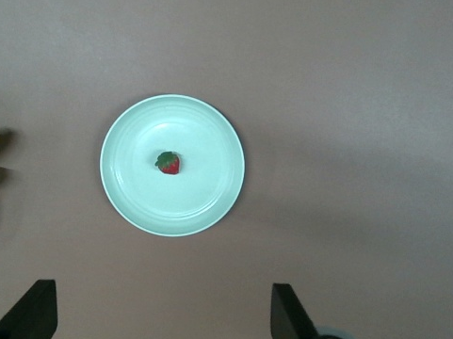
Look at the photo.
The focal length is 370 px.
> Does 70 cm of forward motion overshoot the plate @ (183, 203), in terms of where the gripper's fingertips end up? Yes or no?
yes
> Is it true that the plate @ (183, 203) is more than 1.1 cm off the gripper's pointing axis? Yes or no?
yes
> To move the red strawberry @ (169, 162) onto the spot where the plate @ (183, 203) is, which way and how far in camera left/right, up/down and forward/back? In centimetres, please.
1.9 cm right, 5.9 cm down, 3.3 cm forward
